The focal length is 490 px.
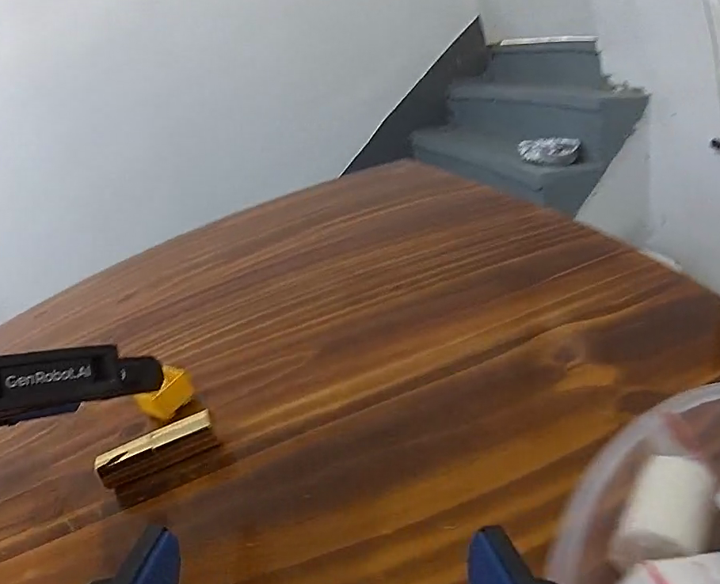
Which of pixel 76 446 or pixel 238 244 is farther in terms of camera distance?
pixel 238 244

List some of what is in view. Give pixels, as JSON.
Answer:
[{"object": "clear bowl", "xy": [610, 468]}]

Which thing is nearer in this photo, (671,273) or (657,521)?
(657,521)

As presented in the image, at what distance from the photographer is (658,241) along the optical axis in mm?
1326

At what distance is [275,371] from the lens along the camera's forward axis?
333 mm

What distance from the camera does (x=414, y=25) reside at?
1.822 metres

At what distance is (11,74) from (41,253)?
785mm

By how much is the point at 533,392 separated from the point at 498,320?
8.1 cm

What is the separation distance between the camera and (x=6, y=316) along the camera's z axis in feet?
5.707

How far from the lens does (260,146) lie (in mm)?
1850

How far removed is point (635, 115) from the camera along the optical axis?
1.190 metres

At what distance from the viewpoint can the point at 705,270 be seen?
3.773 ft

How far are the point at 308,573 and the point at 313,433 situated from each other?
93 millimetres

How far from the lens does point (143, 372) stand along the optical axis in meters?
0.212

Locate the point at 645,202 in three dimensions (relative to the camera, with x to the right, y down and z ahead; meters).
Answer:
(0.876, -0.323, 1.312)

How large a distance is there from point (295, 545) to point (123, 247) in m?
1.897

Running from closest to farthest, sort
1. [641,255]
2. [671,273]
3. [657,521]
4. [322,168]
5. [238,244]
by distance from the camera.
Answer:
[657,521] → [671,273] → [641,255] → [238,244] → [322,168]

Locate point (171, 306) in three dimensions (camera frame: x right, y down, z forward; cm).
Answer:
(-20.1, 1.0, 49.6)
